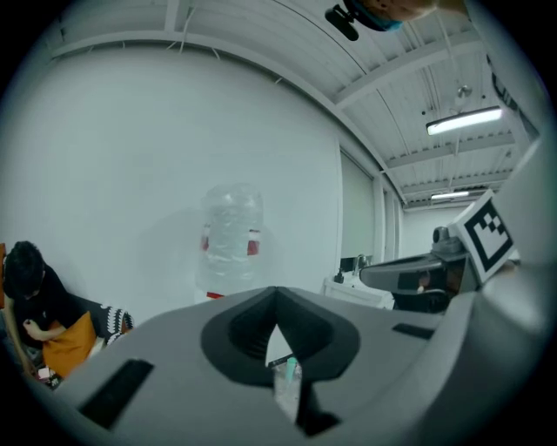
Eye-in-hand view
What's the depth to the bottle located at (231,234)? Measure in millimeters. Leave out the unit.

458

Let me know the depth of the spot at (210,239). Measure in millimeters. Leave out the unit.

444

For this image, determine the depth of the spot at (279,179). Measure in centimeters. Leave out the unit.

92

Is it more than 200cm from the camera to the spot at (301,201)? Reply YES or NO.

NO

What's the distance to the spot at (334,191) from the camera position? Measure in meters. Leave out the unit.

1.28

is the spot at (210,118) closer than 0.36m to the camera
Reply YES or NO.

NO

